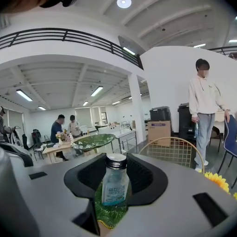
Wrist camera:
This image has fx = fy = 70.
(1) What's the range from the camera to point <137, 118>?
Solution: 2.2 m
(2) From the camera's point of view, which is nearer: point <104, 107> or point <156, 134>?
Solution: Point <156, 134>
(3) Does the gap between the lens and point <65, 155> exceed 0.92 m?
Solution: Yes
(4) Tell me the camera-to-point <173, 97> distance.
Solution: 2.0 m
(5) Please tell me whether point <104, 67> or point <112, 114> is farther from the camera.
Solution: Point <112, 114>
